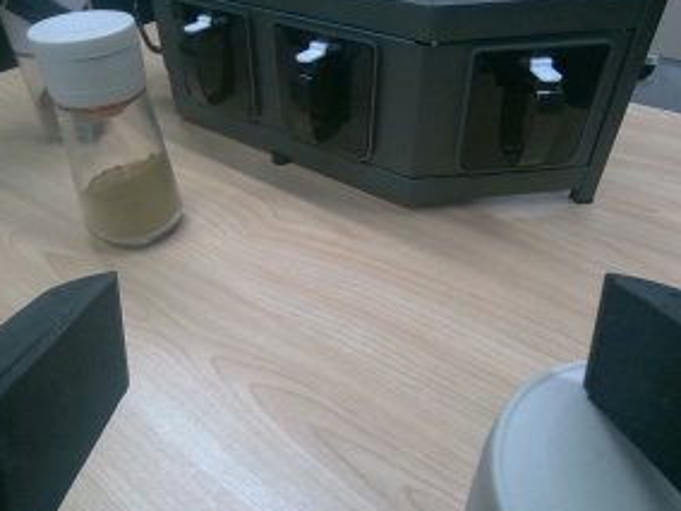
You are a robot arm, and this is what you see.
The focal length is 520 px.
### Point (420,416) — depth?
9.7 inches

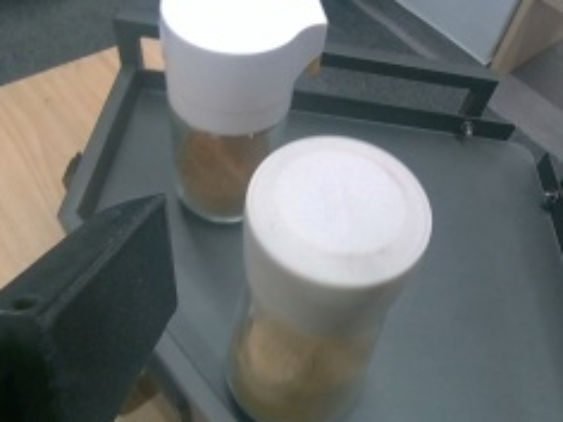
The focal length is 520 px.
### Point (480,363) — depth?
11.2 inches

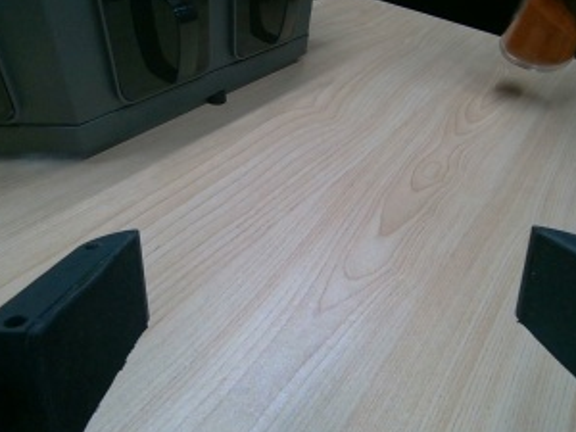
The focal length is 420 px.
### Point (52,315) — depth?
2.5 inches

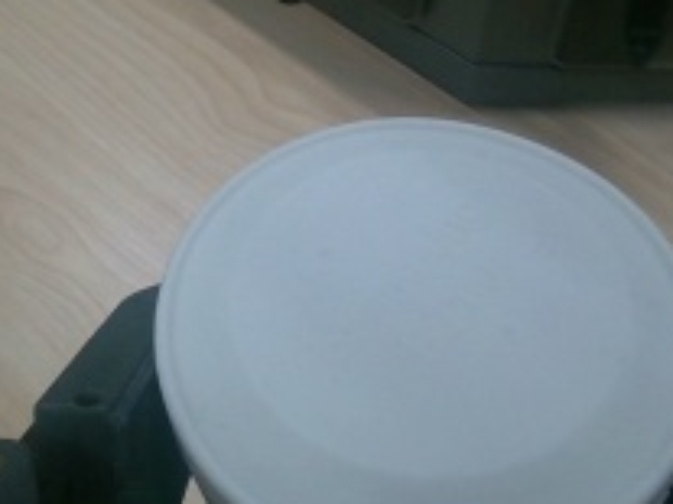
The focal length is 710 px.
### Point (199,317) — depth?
3.2 inches

